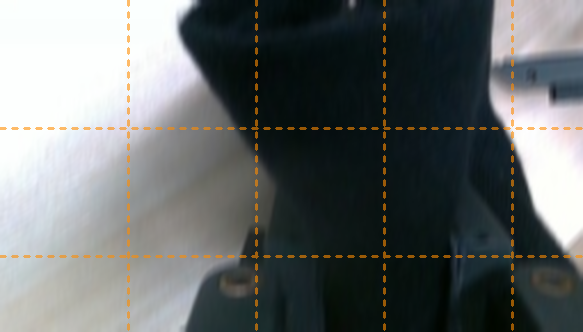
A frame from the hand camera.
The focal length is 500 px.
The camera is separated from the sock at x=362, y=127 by 2 inches.
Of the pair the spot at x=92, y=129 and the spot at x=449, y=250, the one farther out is the spot at x=92, y=129.
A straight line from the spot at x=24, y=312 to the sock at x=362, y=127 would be 4 inches long.
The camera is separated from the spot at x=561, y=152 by 8 inches.
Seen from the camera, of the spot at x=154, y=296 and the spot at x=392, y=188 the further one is the spot at x=154, y=296.
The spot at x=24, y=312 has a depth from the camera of 5 inches.
